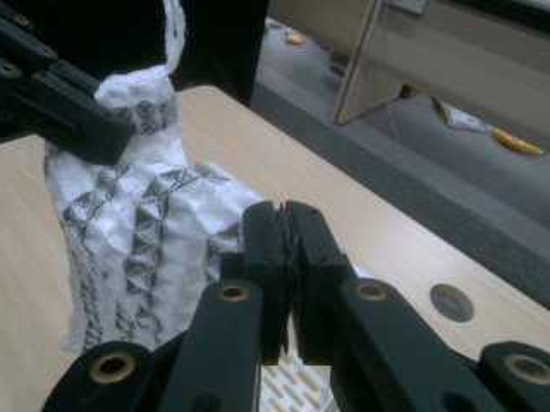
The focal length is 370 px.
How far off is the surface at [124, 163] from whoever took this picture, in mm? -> The depth is 154 millimetres.
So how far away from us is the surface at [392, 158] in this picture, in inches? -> 69.2 inches.
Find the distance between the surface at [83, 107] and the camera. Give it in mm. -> It's about 136 millimetres away.
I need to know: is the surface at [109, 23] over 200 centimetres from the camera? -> No.
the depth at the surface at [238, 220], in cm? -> It's roughly 10.7 centimetres from the lens.
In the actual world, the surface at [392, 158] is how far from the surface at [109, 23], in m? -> Approximately 1.279 metres.
